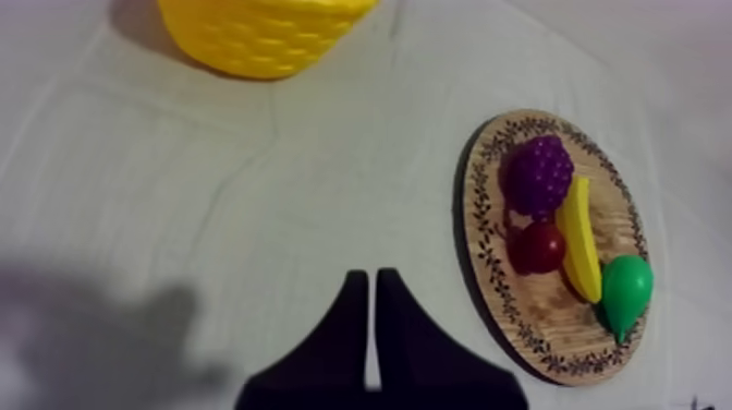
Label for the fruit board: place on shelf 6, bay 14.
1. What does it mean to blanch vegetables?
Boil briefly, then chill in ice water
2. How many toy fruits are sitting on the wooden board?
Four
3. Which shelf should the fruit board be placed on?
Shelf 6
4. distance from camera to the spot at pixel (122, 236)? Answer in centimeters. Number only.
26.5
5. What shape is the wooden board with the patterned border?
It looks like an oval with a smoothly curved edge.
6. What's the straight distance from the spot at pixel (551, 121) over to the banana at (580, 240)? Answer in centimeters. Number only.
16.8
7. I'm trying to tell which is farther from the camera, the banana at (580, 240) or the spot at pixel (104, 254).
banana at (580, 240)
8. Estimate the camera's range to the spot at pixel (209, 326). Answer in centimeters. Number only.
27.0
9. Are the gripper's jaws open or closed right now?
Nearly closed
